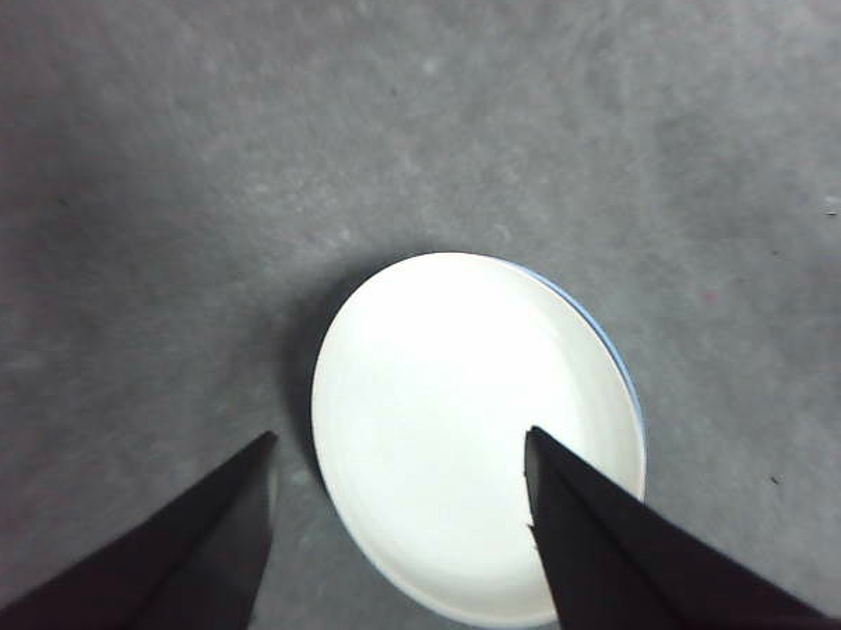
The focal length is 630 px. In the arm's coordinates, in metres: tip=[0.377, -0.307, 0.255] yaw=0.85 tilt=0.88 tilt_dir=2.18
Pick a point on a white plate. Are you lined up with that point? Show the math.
White plate: pixel (454, 351)
Where the gripper would land, going straight down: (281, 562)
Offset right in the picture ≈ 0.093 m
Offset up in the picture ≈ 0.119 m
Picture right, in the arm's axes = (cos(yaw), sin(yaw)) = (cos(0.85), sin(0.85)) = (0.660, 0.751)
Picture up, in the arm's axes = (-sin(yaw), cos(yaw)) = (-0.751, 0.660)
Move = offset right × picture right + offset up × picture up = 0.093 × (0.660, 0.751) + 0.119 × (-0.751, 0.660) = (-0.028, 0.148) m
Target = tip + move = (0.377, -0.307) + (-0.028, 0.148) = (0.349, -0.159) m
Length of the move = √((-0.028)² + 0.148²) = 0.151 m
Lined up (within 0.02 m)? 0.151 ≥ 0.02, so no
